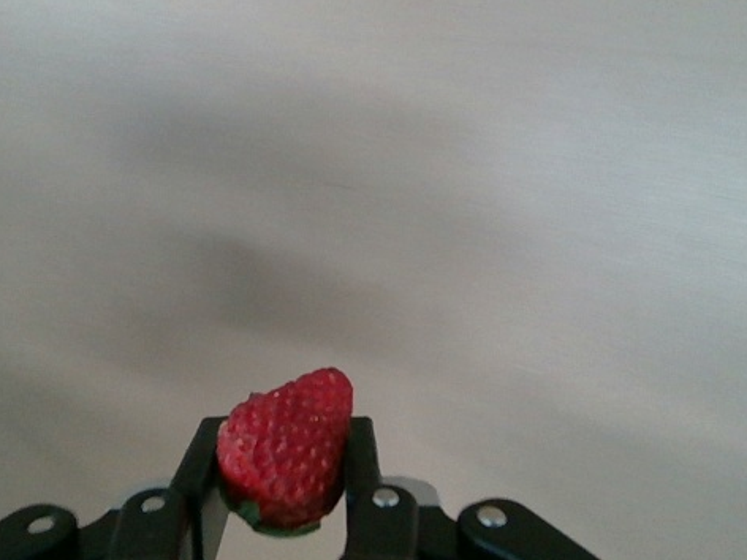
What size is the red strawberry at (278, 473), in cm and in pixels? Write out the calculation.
True span ≈ 3.2 cm
Endpoints: (272, 530), (289, 383)
Apparent span = √((289 − 272)² + (530 − 383)²) = 148 px
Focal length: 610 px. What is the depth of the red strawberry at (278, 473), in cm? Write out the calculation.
Distance from the camera = focal length × true span / apparent span = 610 × 3.2 / 148 = 13.2 cm
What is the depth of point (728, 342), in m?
0.224
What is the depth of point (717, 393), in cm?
22.7
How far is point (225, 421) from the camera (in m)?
0.146
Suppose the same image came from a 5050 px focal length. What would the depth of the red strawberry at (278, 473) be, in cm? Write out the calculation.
Distance from the camera = focal length × true span / apparent span = 5050 × 3.2 / 148 = 109.2 cm
